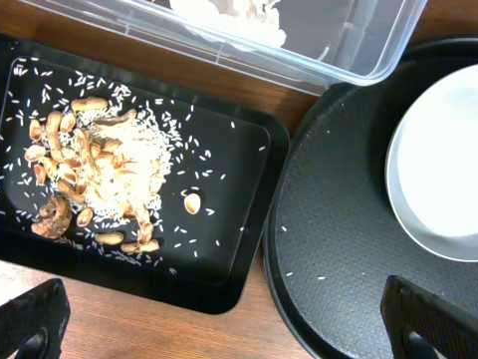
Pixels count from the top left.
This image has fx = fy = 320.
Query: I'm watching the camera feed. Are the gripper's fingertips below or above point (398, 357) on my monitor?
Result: above
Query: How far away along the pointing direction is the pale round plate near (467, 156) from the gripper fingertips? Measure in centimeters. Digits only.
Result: 22.4
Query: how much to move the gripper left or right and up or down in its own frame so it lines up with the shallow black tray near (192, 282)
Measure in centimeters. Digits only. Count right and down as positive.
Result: -3.6, 16.8
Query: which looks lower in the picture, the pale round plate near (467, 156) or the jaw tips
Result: the jaw tips
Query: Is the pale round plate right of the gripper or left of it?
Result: right
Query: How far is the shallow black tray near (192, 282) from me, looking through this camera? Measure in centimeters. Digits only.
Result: 33.1
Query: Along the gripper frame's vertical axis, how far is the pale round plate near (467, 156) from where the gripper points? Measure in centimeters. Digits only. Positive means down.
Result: 4.6
